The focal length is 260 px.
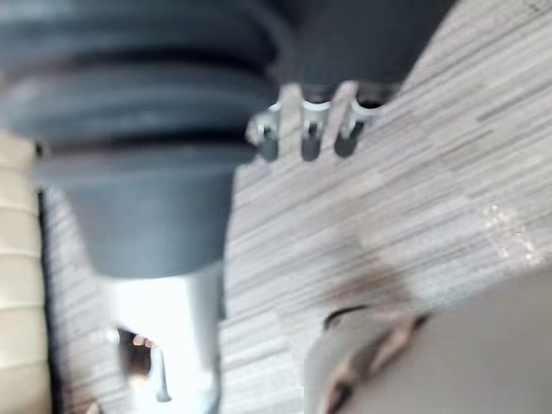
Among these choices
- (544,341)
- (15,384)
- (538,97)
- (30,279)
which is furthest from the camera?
(30,279)

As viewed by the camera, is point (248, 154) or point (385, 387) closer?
point (248, 154)

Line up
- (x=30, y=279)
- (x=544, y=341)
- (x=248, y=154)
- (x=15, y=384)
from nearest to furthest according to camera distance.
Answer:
(x=248, y=154) → (x=544, y=341) → (x=15, y=384) → (x=30, y=279)

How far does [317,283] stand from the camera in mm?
567

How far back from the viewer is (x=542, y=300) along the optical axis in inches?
3.94

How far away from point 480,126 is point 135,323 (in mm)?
610

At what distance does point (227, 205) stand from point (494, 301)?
0.130 m

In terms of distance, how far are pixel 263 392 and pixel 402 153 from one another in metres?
0.602

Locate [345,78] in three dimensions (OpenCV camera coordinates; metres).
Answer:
(0.019, -0.034, 0.064)

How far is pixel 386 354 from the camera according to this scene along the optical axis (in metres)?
0.152

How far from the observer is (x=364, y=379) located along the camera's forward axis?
6.25 inches

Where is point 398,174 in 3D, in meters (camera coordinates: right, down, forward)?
(0.261, -0.085, 0.525)

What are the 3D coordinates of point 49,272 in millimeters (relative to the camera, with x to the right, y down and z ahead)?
(-909, 229, 1075)

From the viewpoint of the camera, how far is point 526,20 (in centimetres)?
46.0

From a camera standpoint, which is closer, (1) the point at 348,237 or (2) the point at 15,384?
(1) the point at 348,237

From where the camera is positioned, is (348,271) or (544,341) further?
(348,271)

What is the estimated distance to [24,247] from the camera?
98.3 cm

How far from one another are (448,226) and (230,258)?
486 mm

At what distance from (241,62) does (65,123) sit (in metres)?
0.055

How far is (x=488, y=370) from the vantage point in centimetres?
9.6

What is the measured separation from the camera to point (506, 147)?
452mm

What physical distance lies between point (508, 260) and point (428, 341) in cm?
43.9

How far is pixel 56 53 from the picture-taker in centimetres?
6.5
